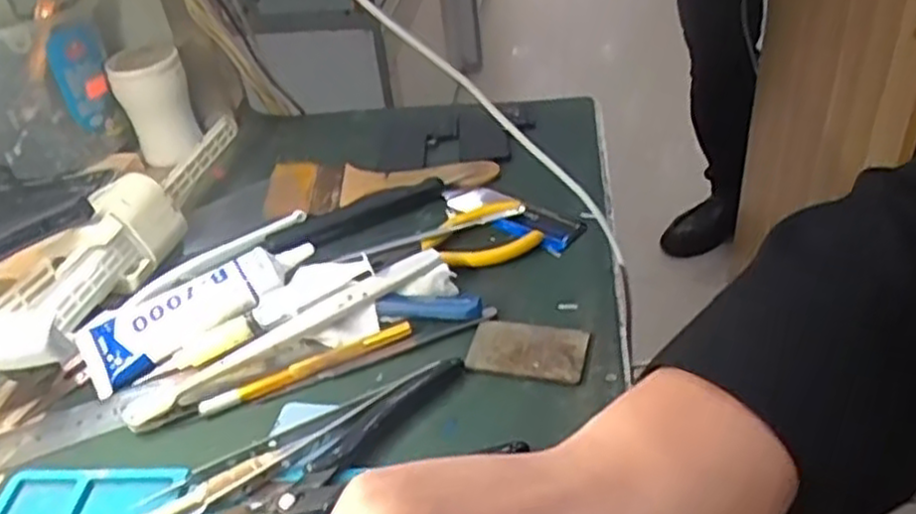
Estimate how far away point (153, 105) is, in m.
0.574
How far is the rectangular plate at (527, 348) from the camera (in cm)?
39.9
